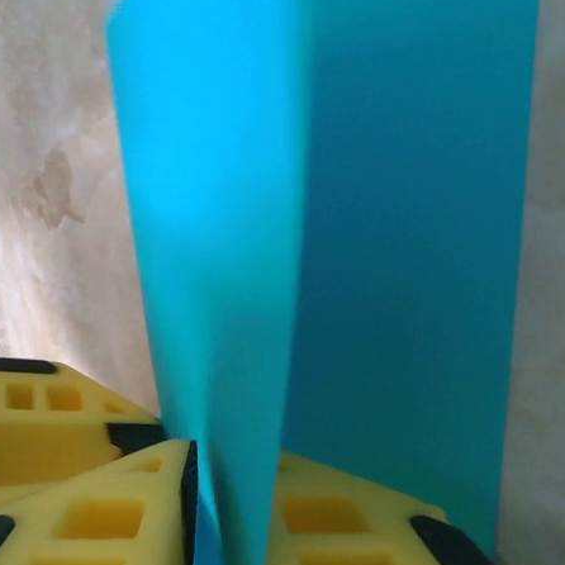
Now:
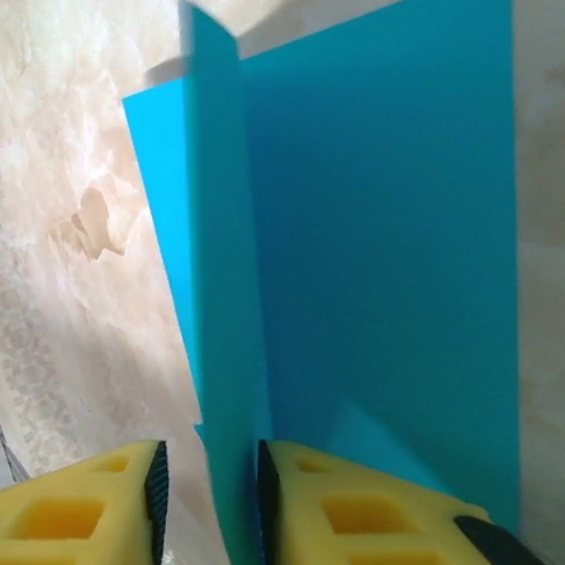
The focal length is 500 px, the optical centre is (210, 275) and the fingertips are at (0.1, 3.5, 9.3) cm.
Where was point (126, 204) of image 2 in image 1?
[91, 167]
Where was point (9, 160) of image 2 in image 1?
out of view
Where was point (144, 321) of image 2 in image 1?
[99, 294]
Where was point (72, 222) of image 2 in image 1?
[34, 187]
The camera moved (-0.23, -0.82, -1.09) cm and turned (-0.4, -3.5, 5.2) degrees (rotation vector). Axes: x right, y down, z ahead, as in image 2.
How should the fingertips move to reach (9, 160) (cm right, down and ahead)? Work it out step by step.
In image 1: out of view, so can't triangulate
Estimated depth ~ 26.9 cm
Right of the camera = (x - centre x) * depth / focal length = (9 - 210) * 26.9 / 500 = -10.8 cm
Down from the camera = (y - centre y) * depth / focal length = (160 - 275) * 26.9 / 500 = -6.2 cm
From the fingertips = (right, down, depth) - fingertips = (-10.8, -6.2, 26.9) - (0.1, 3.5, 9.3) = (-10.9, -9.7, 17.6) cm
Would the fingertips close on that exact spot? no
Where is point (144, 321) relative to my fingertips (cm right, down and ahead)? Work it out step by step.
In image 1: (99, 294)
Lens distortion: small
Corrected for the turn = (99, 294) rotated by (0.4, 3.5, -5.2) degrees = (133, 299)
Shift in y = 299 - 321 = -22 px
Pixels from centre = 299 - 275 = 24 px
Depth = (focal length * move down - pixels from centre * move ahead) / shift = (500 * (-0.82) - 24 * (-1.09)) / (-22) = (-410 - (-26.16)) / (-22) = -383.84 / (-22) = 17.4 cm
Right of the camera = (x - centre x) * depth / focal length = (144 - 210) * 17.4 / 500 = -2.3 cm
Down from the camera = (y - centre y) * depth / focal length = (321 - 275) * 17.4 / 500 = 1.6 cm
From the fingertips = (right, down, depth) - fingertips = (-2.3, 1.6, 17.4) - (0.1, 3.5, 9.3) = (-2.4, -1.9, 8.1) cm
Would the fingertips close on that exact spot? no
